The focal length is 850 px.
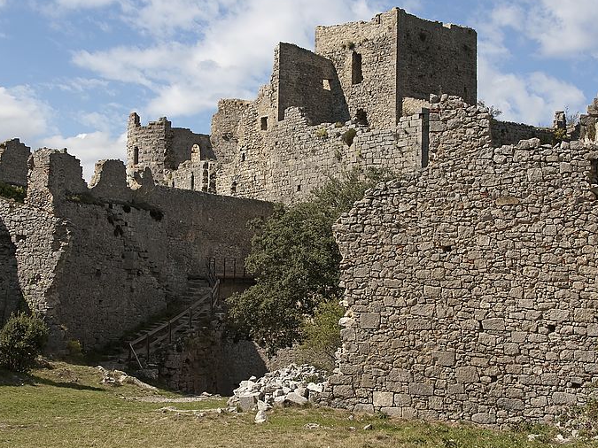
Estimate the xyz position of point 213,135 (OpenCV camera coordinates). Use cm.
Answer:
(-482, -494, 4774)

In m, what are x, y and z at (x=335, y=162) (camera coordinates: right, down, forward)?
(1.37, -2.32, 32.23)

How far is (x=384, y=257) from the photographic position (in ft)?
48.5

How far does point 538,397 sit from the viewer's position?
13629mm

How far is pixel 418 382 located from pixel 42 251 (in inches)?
534

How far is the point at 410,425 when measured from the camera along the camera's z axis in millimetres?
13784

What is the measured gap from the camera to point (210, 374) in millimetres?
26800

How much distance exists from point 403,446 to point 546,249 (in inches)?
165

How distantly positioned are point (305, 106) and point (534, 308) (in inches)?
1104

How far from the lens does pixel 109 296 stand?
25.7m

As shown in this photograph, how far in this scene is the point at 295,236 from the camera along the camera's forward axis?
25600 millimetres

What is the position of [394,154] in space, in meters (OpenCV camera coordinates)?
(3.37, -2.45, 30.22)

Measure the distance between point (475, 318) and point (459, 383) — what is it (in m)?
1.11

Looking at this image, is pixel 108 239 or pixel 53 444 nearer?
pixel 53 444

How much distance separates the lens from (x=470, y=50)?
43770mm

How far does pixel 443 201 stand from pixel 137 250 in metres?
14.9

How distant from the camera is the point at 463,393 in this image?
14016 millimetres

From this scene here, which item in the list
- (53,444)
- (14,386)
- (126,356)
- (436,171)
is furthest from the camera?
(126,356)

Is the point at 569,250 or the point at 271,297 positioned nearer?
the point at 569,250

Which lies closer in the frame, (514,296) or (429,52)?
(514,296)

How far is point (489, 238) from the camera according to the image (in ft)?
46.6

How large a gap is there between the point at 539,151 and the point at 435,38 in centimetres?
2927

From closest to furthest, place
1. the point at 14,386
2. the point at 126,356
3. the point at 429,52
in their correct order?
the point at 14,386 → the point at 126,356 → the point at 429,52
